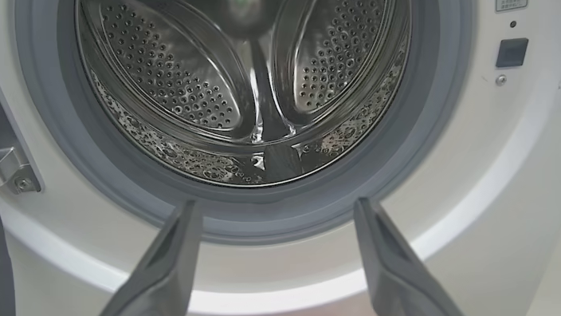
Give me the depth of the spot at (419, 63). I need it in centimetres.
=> That's 30.4 centimetres.
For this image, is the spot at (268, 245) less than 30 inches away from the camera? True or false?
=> True.
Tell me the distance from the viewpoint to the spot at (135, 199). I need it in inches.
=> Maybe 12.9 inches.
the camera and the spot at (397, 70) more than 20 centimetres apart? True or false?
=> True.
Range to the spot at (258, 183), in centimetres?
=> It's roughly 38.8 centimetres from the lens.
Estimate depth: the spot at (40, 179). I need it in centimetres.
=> 30.3 centimetres from the camera.
